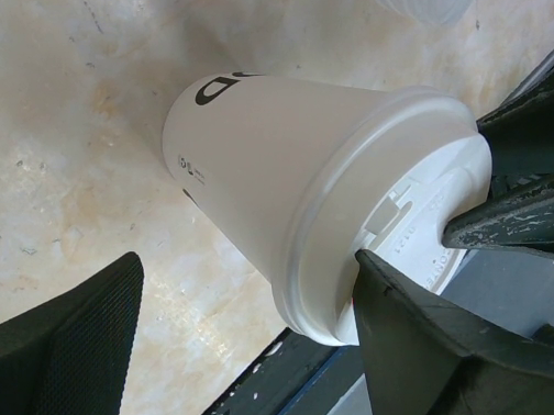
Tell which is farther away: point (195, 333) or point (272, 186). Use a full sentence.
For point (195, 333) versus point (272, 186), the deeper object is point (195, 333).
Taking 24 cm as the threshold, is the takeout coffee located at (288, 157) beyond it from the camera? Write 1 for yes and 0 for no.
0
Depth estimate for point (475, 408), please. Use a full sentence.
By my estimate, point (475, 408) is 7.0 cm from the camera.
